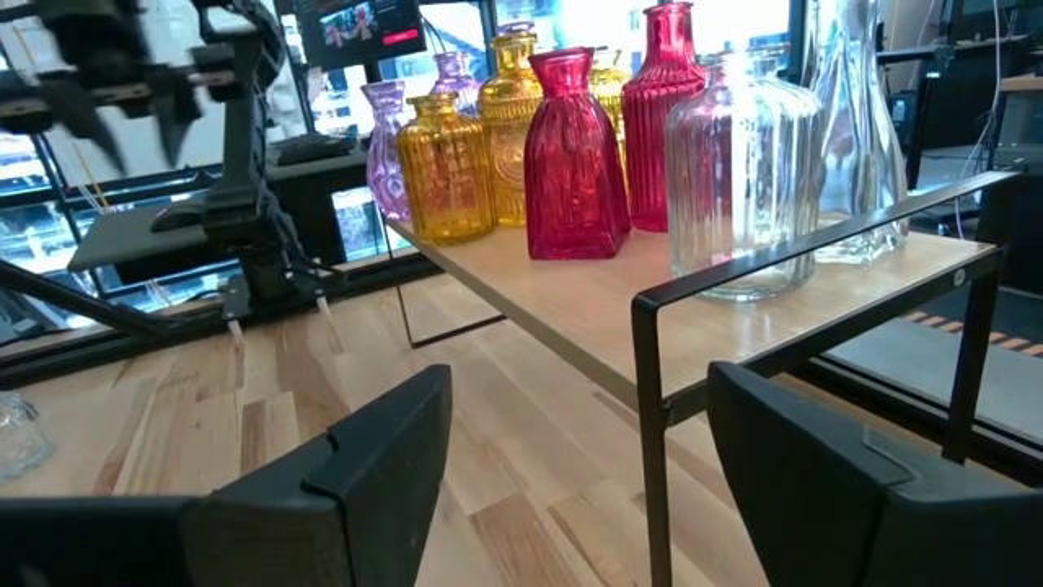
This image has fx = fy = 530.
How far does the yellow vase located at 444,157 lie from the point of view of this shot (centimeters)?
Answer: 34.5 cm
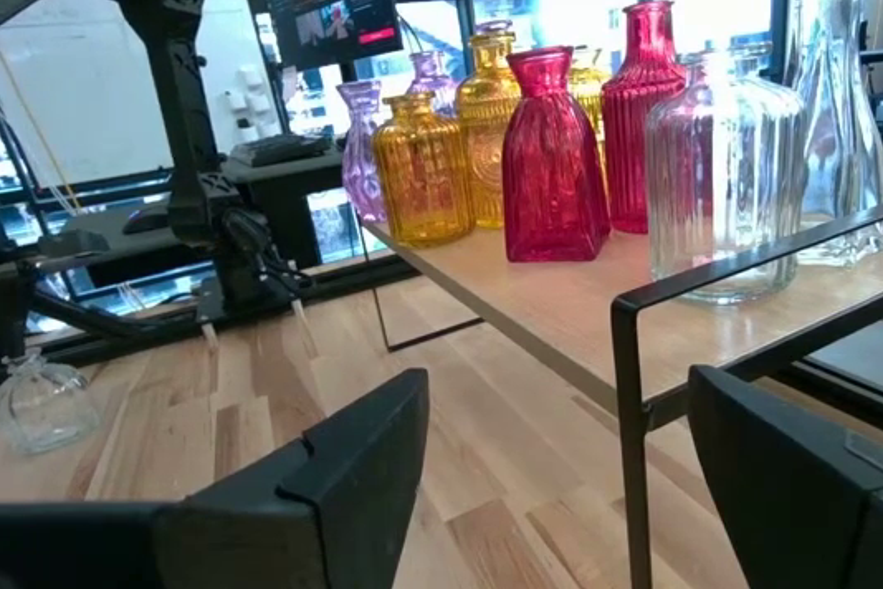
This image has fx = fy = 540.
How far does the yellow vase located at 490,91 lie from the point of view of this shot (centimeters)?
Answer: 35.4 cm
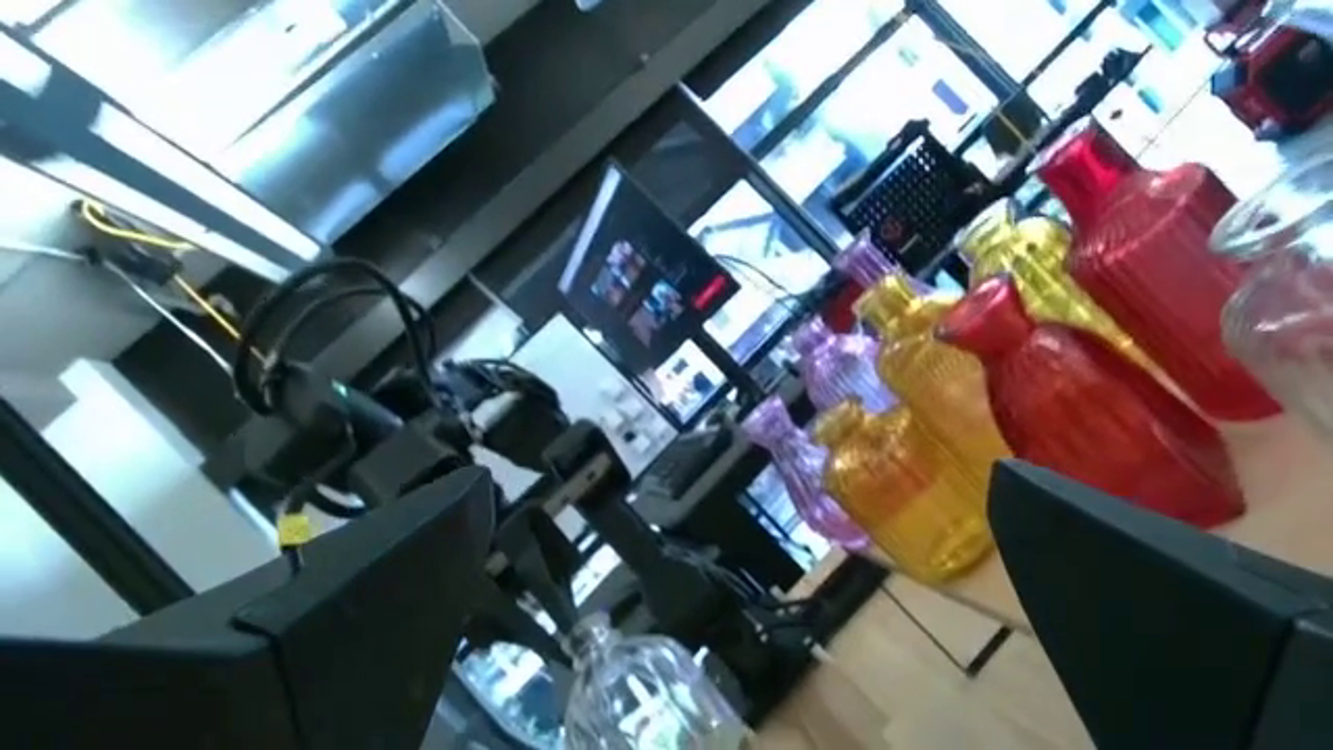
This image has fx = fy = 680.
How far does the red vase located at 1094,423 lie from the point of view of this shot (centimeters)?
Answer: 24.0 cm
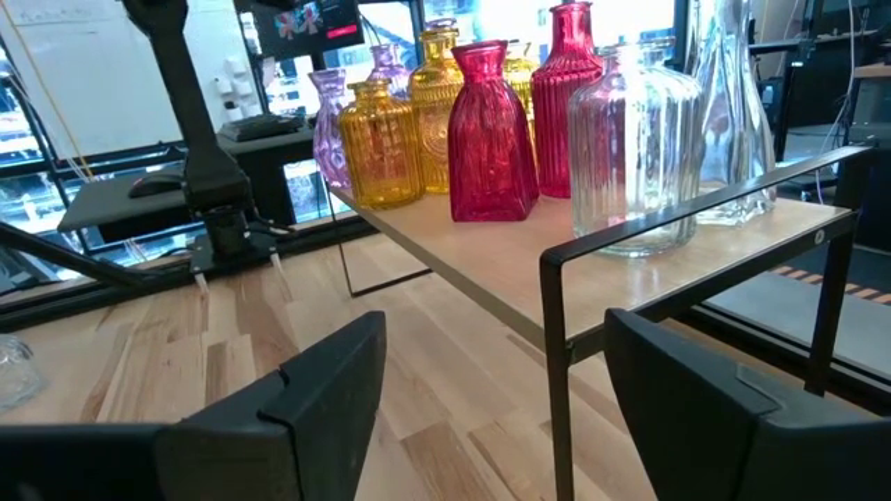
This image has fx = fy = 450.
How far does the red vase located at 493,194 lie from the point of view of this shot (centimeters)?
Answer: 29.5 cm
